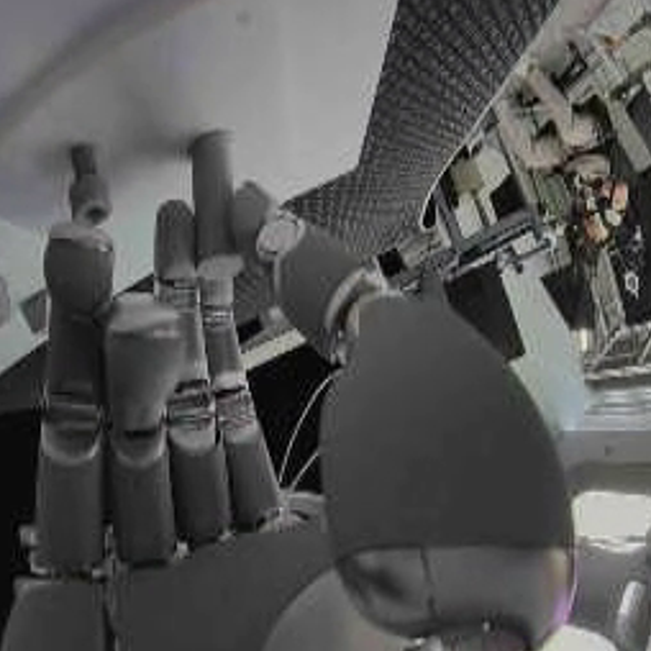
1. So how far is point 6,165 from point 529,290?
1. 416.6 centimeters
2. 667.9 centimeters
1
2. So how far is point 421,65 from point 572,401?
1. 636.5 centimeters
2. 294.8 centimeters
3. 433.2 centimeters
3
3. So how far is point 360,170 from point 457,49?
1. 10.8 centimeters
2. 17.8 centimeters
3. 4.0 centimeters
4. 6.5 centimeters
1
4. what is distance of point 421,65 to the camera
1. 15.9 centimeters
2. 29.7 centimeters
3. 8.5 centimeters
1
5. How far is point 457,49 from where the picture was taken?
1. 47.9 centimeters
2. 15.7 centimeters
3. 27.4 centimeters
2
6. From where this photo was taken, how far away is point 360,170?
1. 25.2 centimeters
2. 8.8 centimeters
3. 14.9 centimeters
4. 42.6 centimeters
1
